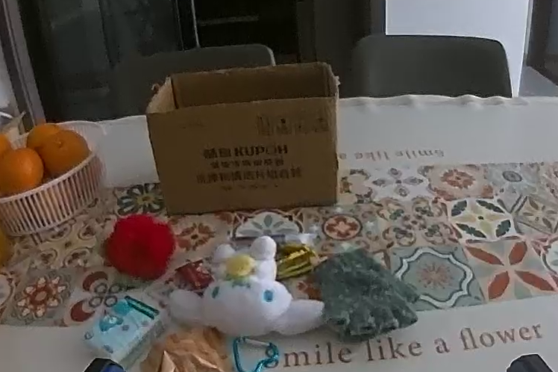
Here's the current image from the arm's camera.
Teleop here, how wide is the cardboard box at (x=239, y=137) so I can set the jaws?
Answer: 22.5cm
What's the distance from my viewpoint to the cardboard box at (x=239, y=137)?
Answer: 53.4cm
Between the red pompom at (x=140, y=244) and the white plush bunny at (x=243, y=302), which is at greater depth?
Answer: the red pompom
